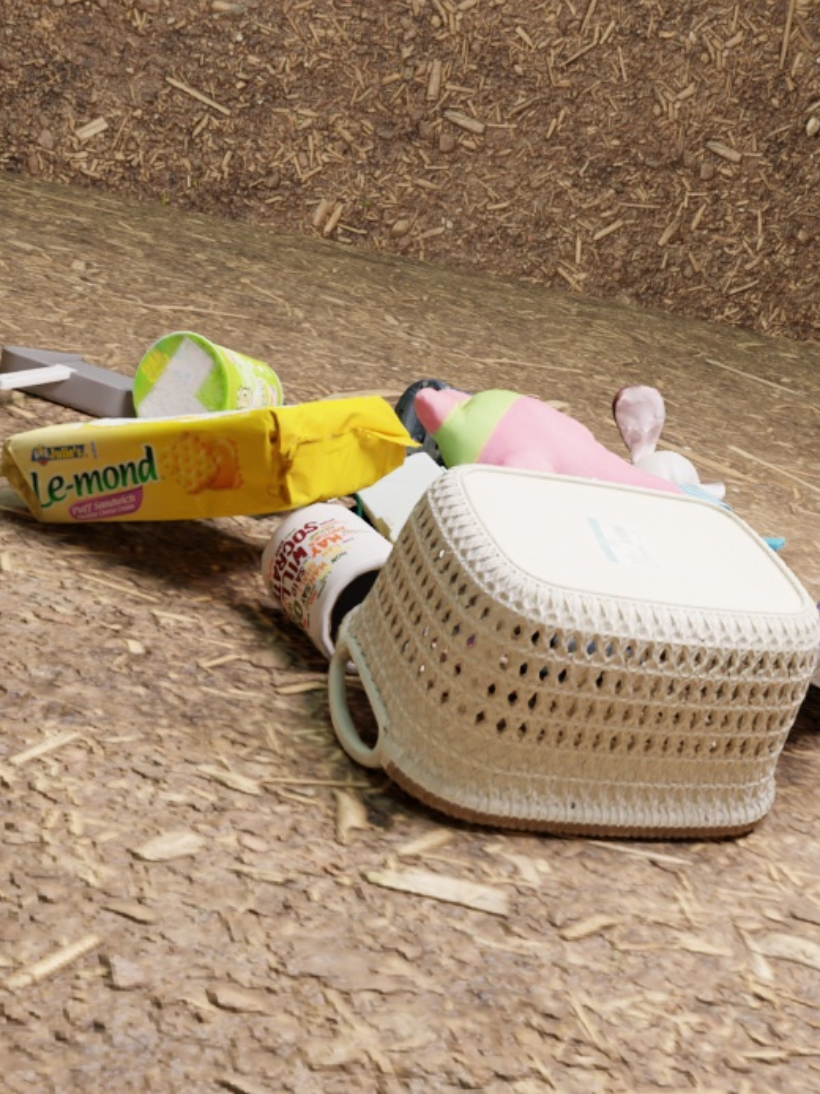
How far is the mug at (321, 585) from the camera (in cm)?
88.0
